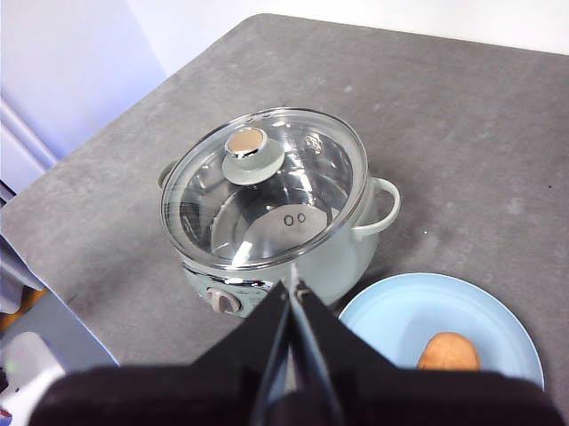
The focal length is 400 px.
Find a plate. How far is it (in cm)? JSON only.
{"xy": [391, 320], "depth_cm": 44.6}
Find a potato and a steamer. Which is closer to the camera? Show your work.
Potato: pixel (449, 352), depth ≈ 36.3 cm
Steamer: pixel (268, 200), depth ≈ 55.6 cm
Compare the depths: 36.3 < 55.6
Closer: potato
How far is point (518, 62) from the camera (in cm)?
67.1
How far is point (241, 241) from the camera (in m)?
0.535
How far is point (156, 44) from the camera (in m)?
1.507
